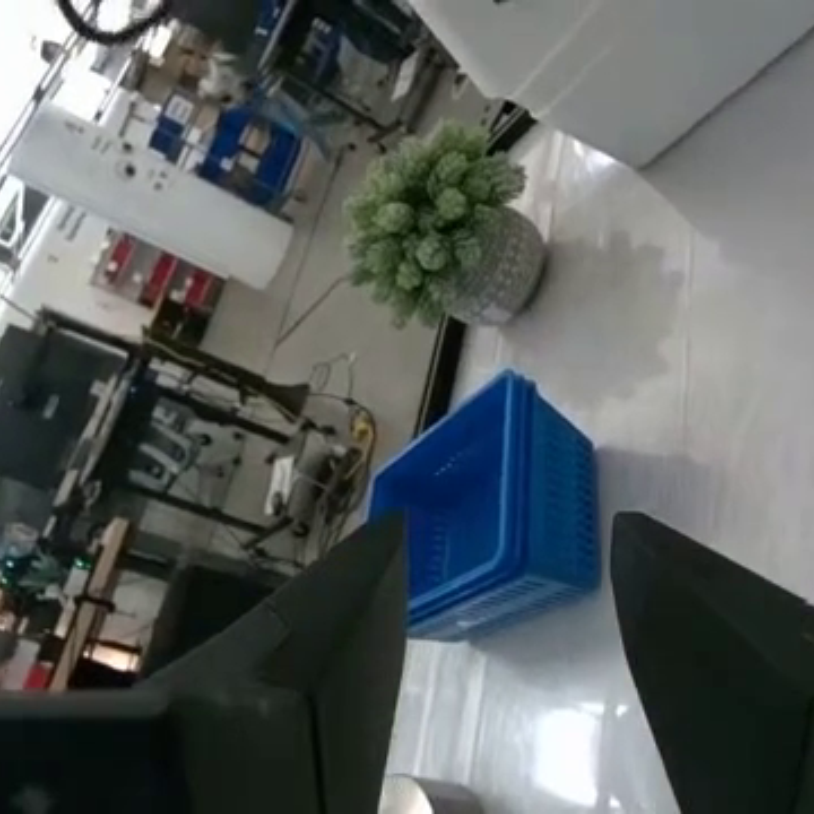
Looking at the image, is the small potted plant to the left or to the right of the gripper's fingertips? left
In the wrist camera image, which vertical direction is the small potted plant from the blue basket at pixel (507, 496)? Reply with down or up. up
